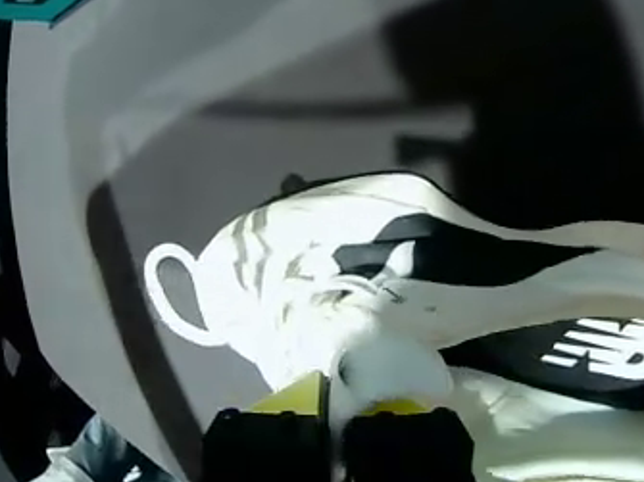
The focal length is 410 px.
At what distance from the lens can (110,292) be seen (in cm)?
42.1

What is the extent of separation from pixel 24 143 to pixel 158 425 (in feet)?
1.604

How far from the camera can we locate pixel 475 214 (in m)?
0.190

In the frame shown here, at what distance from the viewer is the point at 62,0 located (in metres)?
0.343

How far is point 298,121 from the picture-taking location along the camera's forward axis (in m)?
0.234

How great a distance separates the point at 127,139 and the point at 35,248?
15.97 inches

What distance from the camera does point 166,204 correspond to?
0.321 m

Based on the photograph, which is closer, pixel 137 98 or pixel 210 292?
pixel 210 292

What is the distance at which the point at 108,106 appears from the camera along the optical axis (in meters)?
0.348

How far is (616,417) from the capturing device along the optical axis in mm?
126

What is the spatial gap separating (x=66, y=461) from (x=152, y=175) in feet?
4.261

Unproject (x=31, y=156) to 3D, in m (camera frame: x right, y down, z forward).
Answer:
(-0.459, -0.125, 0.511)

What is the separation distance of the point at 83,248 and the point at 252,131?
0.323 metres

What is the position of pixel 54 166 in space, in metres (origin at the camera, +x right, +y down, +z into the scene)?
(-0.360, -0.095, 0.454)

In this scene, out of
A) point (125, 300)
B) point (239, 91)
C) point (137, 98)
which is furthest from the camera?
point (125, 300)

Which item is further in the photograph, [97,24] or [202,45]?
[97,24]

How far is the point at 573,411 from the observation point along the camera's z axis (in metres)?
0.139

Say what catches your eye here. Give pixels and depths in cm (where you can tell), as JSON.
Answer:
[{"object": "dark insole", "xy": [581, 352], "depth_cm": 13.6}, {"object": "white tongue", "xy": [370, 371]}]
